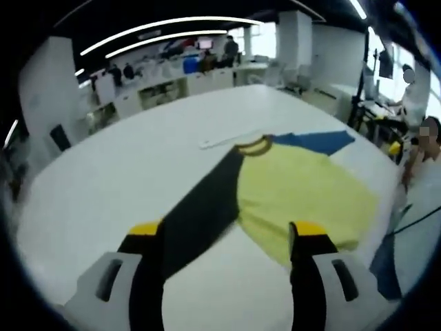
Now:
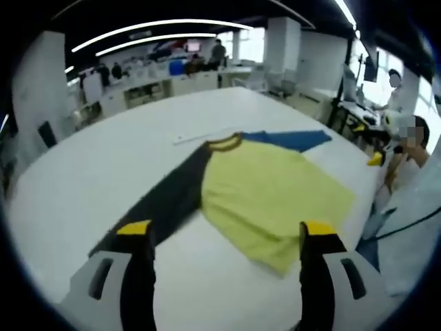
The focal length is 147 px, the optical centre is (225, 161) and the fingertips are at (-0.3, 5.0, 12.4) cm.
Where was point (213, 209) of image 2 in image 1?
[249, 220]
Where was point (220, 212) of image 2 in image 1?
[256, 222]
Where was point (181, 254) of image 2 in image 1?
[217, 265]
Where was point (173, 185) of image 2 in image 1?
[207, 194]
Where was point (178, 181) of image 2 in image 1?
[211, 189]
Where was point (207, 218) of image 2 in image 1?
[244, 229]
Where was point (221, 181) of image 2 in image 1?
[254, 188]
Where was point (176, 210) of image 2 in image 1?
[211, 221]
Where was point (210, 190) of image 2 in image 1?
[244, 199]
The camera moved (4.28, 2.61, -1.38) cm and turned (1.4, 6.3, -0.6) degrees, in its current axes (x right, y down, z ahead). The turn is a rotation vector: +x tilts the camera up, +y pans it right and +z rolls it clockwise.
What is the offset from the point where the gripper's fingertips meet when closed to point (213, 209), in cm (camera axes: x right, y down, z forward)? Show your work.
Same point in image 1: (249, 220)
Lens distortion: too large to triangulate
Depth by eye ≈ 28.9 cm
Right of the camera ≈ -2.4 cm
Down from the camera ≈ 10.0 cm
From the fingertips = (right, down, depth) - fingertips = (-2.4, 10.0, 28.9) - (-0.3, 5.0, 12.4) = (-2.1, 5.0, 16.5) cm
Between the fingers? no
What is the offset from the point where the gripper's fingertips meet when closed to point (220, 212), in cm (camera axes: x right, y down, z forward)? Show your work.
Same point in image 1: (256, 222)
Lens distortion: too large to triangulate
Depth by eye ≈ 28.6 cm
Right of the camera ≈ -1.2 cm
Down from the camera ≈ 10.3 cm
From the fingertips = (right, down, depth) - fingertips = (-1.2, 10.3, 28.6) - (-0.3, 5.0, 12.4) = (-0.9, 5.3, 16.2) cm
Between the fingers? no
